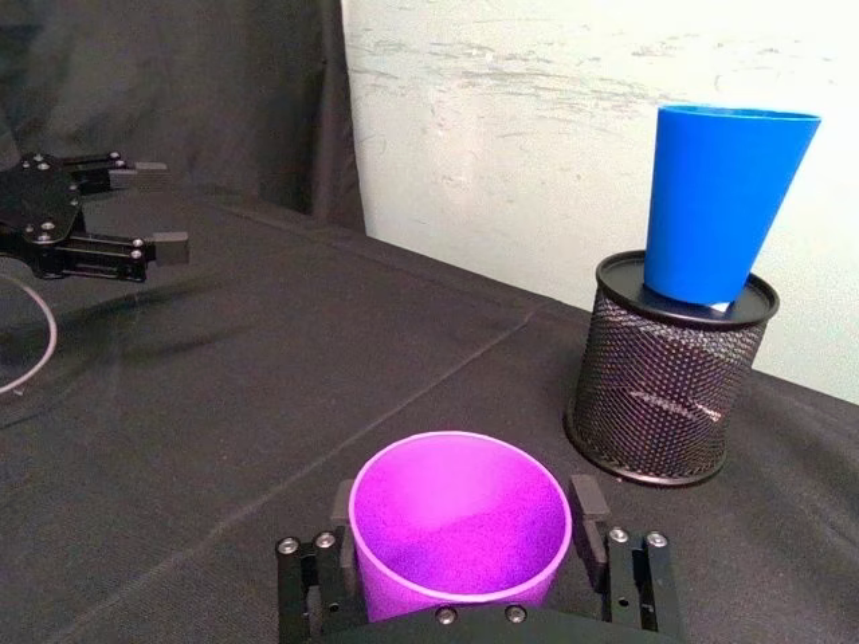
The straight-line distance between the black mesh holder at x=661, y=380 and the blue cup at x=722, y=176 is 3.7 in.
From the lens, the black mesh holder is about 9.6 in away.
